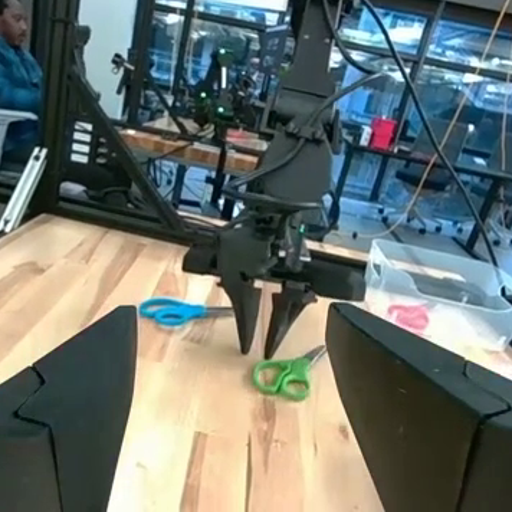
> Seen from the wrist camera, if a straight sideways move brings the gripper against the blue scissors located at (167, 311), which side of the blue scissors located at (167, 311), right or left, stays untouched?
Left.
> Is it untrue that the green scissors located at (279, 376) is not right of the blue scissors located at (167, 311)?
Yes.
